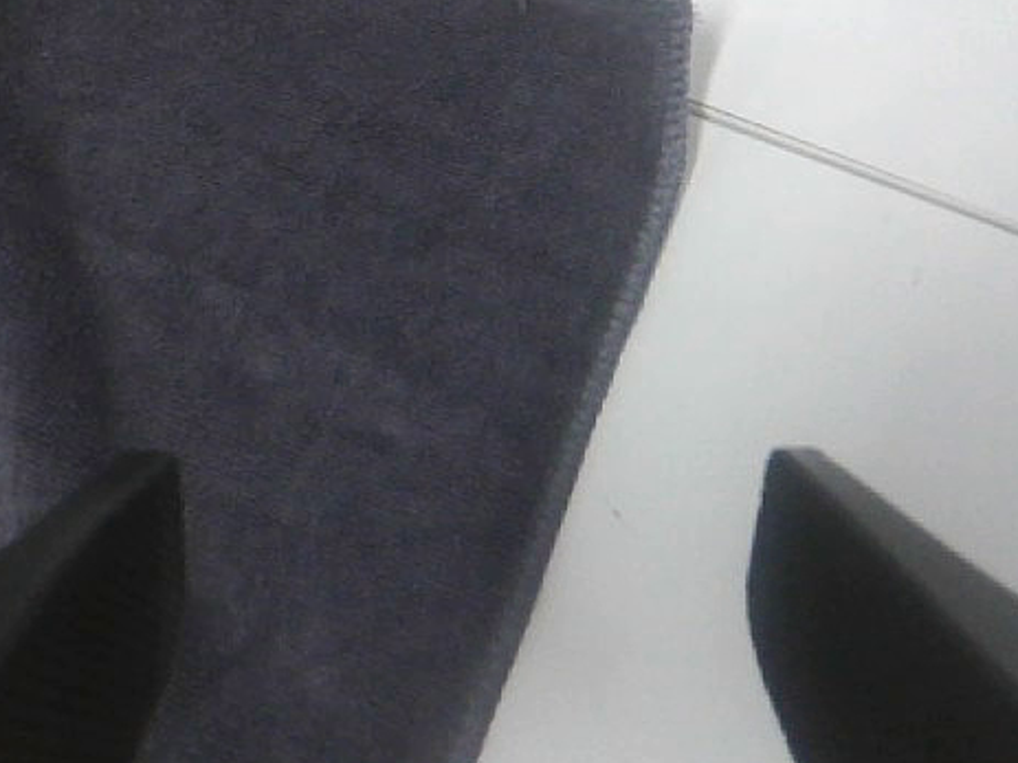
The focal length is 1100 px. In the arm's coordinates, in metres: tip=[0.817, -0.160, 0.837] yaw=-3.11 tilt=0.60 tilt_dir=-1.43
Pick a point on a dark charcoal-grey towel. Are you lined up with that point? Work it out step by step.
Dark charcoal-grey towel: pixel (242, 177)
Where the gripper would land, going straight down: (492, 518)
Offset right in the image ~ -0.056 m
Offset up in the image ~ 0.075 m
Image right, in the arm's axes = (cos(yaw), sin(yaw)) = (cos(-3.11), sin(-3.11)) = (-1.000, -0.032)
Image up, in the arm's axes = (-sin(yaw), cos(yaw)) = (0.032, -1.000)
Move = offset right * image right + offset up * image up = -0.056 * (-1.000, -0.032) + 0.075 * (0.032, -1.000) = (0.058, -0.073) m
Target = tip + move = (0.817, -0.160) + (0.058, -0.073) = (0.875, -0.233) m
Length of the move = sqrt(0.058**2 + (-0.073)**2) = 0.093 m
Lined up (within 0.02 m)? 0.093 >= 0.02, so no
